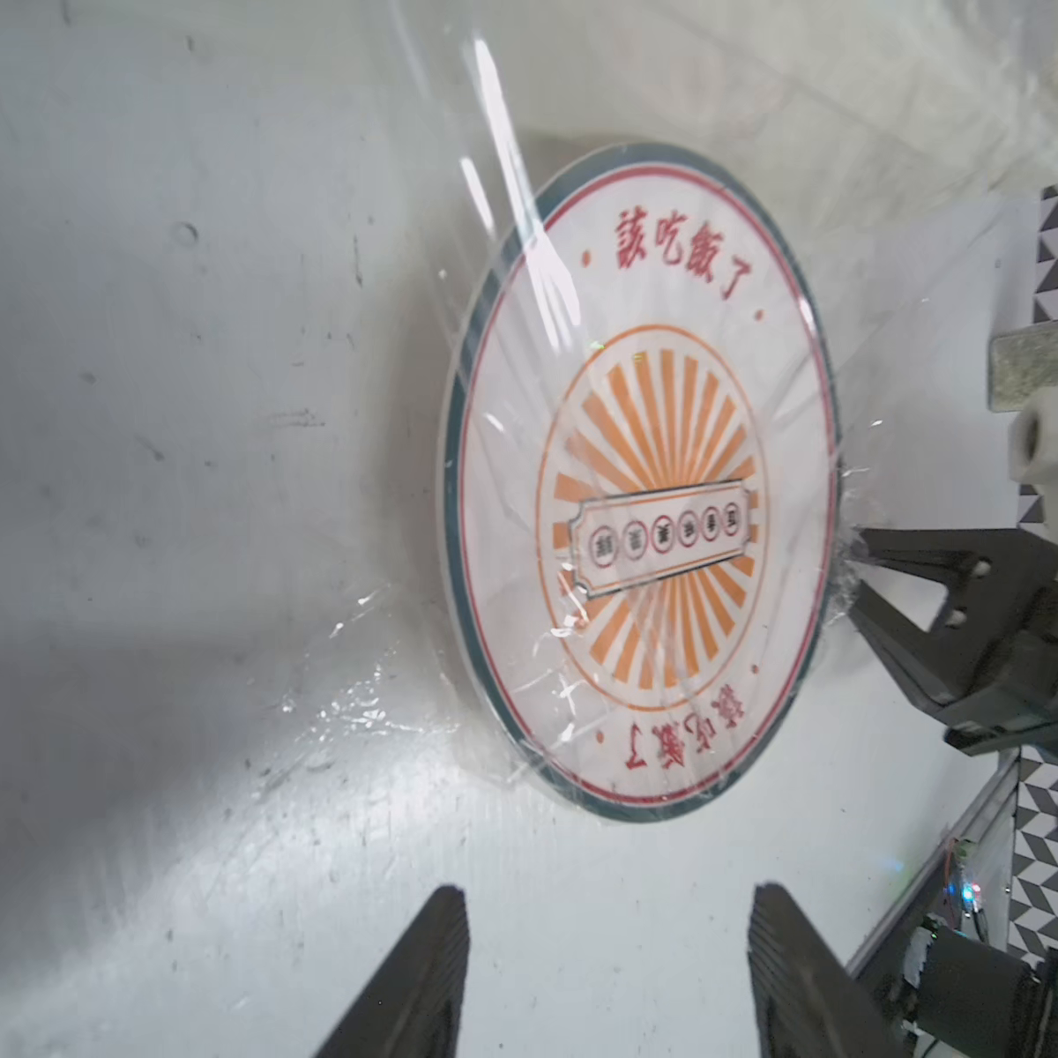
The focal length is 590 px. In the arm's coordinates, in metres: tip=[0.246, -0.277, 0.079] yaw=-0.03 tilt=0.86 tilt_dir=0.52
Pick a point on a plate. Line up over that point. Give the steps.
Plate: pixel (644, 477)
Where the gripper would land: (371, 765)
Error right in the picture: about 0.090 m
Error up in the picture: about 0.064 m
Picture right, in the arm's axes = (cos(yaw), sin(yaw)) = (cos(-0.03), sin(-0.03)) = (1.000, -0.030)
Picture up, in the arm's axes = (-sin(yaw), cos(yaw)) = (0.030, 1.000)
Move = error right * picture right + error up * picture up = 0.090 * (1.000, -0.030) + 0.064 * (0.030, 1.000) = (0.092, 0.061) m
Goal = tip + move = (0.246, -0.277) + (0.092, 0.061) = (0.338, -0.216) m
Length of the move = sqrt(0.092^2 + 0.061^2) = 0.110 m
Already lined up (within 0.02 m)? 0.110 >= 0.02, so no
